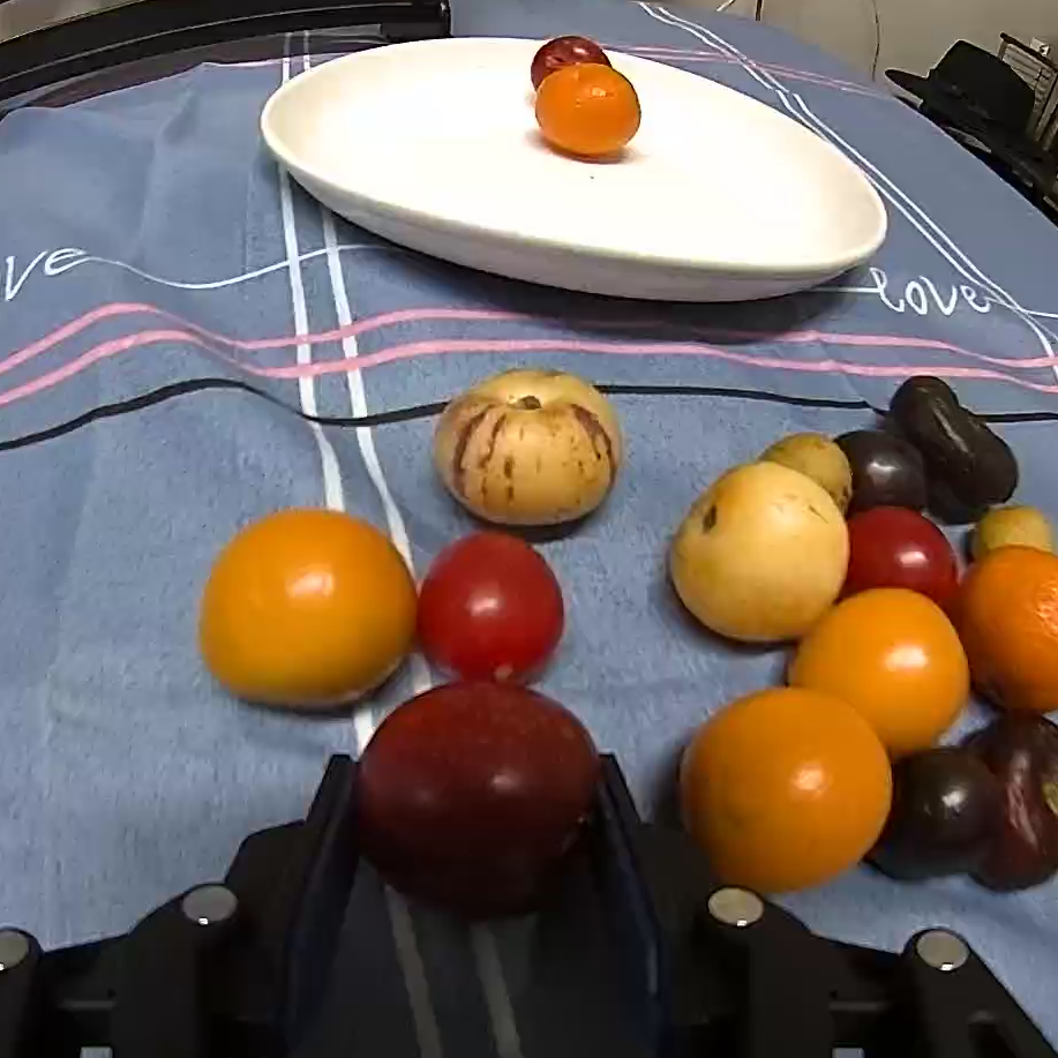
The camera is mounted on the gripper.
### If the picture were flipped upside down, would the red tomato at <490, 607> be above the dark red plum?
No.

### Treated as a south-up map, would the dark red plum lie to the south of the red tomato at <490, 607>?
No.

